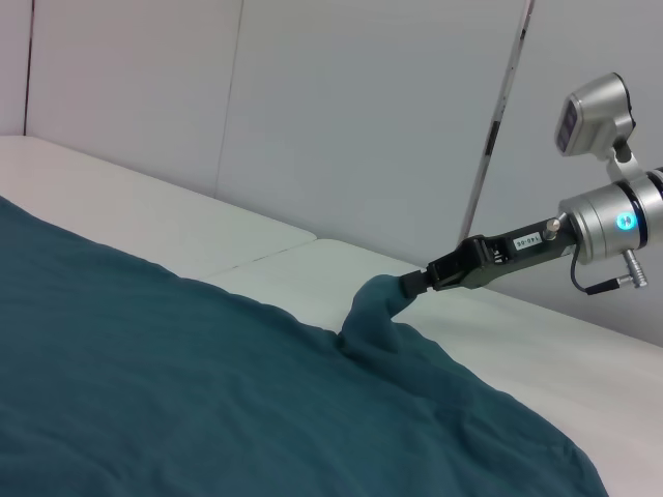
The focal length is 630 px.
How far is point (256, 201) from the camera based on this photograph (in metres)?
0.914

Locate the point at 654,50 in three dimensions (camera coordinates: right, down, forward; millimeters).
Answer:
(345, -213, 667)

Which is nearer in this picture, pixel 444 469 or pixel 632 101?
pixel 444 469

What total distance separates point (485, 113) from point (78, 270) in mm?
484

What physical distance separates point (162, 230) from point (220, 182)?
0.210m

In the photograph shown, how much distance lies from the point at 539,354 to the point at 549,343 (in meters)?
0.041

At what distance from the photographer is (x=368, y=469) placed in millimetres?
378

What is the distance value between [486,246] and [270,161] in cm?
45.3

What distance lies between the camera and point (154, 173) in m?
0.981

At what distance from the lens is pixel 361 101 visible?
2.671ft

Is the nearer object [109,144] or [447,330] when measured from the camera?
[447,330]

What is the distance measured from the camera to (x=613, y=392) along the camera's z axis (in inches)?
22.18

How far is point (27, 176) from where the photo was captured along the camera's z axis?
33.12 inches

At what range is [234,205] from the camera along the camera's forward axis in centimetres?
92.7

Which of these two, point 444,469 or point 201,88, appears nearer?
point 444,469

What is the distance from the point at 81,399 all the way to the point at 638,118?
616 mm

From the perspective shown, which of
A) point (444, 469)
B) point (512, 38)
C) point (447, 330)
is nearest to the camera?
point (444, 469)

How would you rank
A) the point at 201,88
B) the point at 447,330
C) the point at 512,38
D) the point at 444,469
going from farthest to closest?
the point at 201,88 → the point at 512,38 → the point at 447,330 → the point at 444,469

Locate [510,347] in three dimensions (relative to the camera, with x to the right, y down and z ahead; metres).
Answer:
(0.180, 0.092, 0.616)

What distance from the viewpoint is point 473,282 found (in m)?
0.530

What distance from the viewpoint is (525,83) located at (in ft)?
2.382

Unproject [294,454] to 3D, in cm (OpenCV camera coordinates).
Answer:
(-1.8, 12.0, 37.8)

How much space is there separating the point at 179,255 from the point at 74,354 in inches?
9.70
